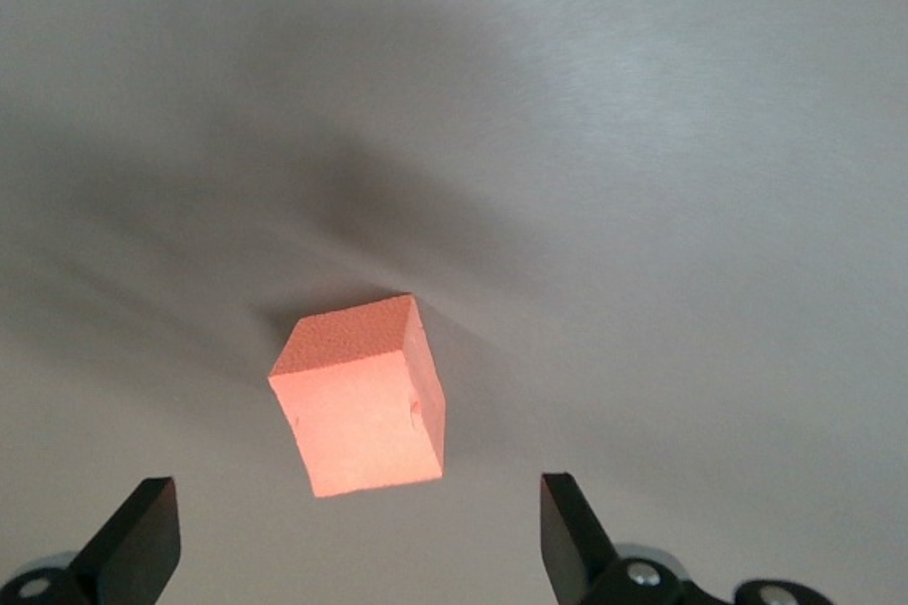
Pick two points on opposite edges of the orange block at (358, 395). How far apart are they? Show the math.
Real span ~ 8.4 cm
Edges: (339, 311), (378, 485)
Apparent span = sqrt((378 - 339)**2 + (485 - 311)**2) = 178 px
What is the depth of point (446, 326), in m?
0.312
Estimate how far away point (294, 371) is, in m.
0.250
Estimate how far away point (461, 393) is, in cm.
32.4
